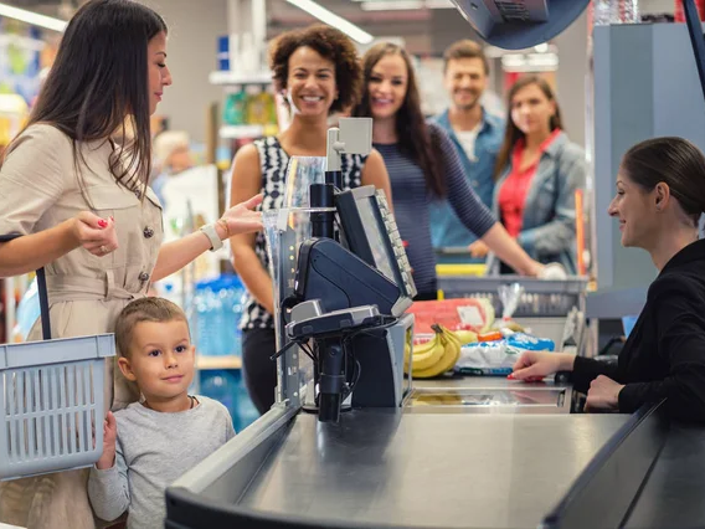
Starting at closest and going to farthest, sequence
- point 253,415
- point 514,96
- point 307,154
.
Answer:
1. point 307,154
2. point 253,415
3. point 514,96

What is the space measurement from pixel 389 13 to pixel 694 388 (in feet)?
55.0

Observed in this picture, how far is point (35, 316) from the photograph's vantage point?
2.57 m

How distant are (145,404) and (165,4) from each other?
537 inches

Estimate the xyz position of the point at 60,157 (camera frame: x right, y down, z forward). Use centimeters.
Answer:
(-65, -24, 248)

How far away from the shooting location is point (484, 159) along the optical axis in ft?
25.9

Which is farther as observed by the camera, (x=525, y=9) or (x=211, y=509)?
(x=525, y=9)

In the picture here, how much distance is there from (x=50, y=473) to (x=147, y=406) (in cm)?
30

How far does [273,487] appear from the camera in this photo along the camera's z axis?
1933mm

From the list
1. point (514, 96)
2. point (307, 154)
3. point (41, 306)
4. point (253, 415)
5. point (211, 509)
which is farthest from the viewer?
point (514, 96)

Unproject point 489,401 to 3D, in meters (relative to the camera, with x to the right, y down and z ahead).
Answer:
(0.34, 0.34, 2.75)

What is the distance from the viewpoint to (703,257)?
2.69 metres

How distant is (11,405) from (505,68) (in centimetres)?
1656

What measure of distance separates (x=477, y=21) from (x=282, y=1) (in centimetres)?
1532

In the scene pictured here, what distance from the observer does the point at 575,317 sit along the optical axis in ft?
13.4

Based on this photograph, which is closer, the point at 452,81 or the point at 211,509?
the point at 211,509

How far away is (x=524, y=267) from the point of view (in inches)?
189

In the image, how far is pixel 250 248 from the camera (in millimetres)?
3805

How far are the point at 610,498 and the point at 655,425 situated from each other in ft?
1.96

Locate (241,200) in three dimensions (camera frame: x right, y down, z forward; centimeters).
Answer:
(-38, -22, 384)

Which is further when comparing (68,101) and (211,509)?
(68,101)

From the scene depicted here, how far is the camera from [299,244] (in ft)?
8.27

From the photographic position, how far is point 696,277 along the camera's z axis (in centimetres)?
256
